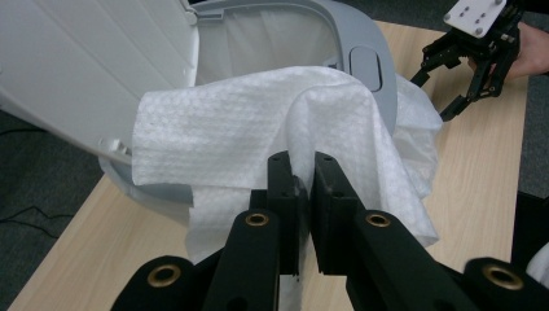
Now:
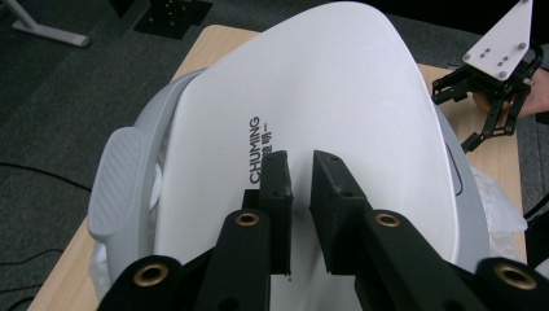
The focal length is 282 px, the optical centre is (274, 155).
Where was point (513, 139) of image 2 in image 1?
[521, 100]
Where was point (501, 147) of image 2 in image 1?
[506, 110]
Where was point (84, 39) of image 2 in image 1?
hidden
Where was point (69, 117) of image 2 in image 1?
hidden
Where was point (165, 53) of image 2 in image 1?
hidden
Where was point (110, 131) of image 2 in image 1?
hidden
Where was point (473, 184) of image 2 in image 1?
[393, 86]
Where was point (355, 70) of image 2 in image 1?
out of view
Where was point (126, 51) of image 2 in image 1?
hidden
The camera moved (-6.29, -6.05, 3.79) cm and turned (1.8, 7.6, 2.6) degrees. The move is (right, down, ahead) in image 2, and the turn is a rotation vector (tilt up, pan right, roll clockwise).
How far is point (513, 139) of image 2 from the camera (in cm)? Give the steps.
In image 1: (521, 100)
Lens distortion: small
Without the rotation = (521, 100) rotated by (-1.8, -7.6, -2.6) degrees = (458, 105)
Disparity in x = 458 - 513 = -55 px
Pixels from centre = 458 - 274 = 184 px
Depth = (focal length × move right - pixels from centre × move ahead) / disparity = (282 × (-6.29) - 184 × 3.79) / (-55) = (-1773.78 - 697.36) / (-55) = -2471.14 / (-55) = 44.9 cm
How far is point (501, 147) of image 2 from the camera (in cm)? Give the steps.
In image 1: (506, 110)
Lens distortion: small
Without the rotation = (506, 110) rotated by (-1.8, -7.6, -2.6) degrees = (446, 114)
Disparity in x = 446 - 501 = -55 px
Pixels from centre = 446 - 274 = 172 px
Depth = (focal length × move right - pixels from centre × move ahead) / disparity = (282 × (-6.29) - 172 × 3.79) / (-55) = (-1773.78 - 651.88) / (-55) = -2425.66 / (-55) = 44.1 cm
